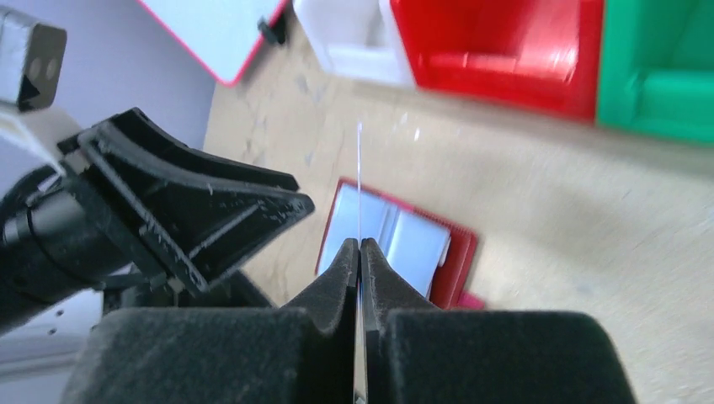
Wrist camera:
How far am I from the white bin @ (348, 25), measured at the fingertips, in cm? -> 25.5 centimeters
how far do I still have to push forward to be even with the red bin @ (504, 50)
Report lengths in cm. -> 15.3 centimeters
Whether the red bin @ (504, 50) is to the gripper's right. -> yes
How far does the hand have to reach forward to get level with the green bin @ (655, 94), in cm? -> 4.7 centimeters
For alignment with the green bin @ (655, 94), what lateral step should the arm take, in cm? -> 12.1 centimeters to the right
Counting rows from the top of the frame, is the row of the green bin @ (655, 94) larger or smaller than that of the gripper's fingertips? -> smaller
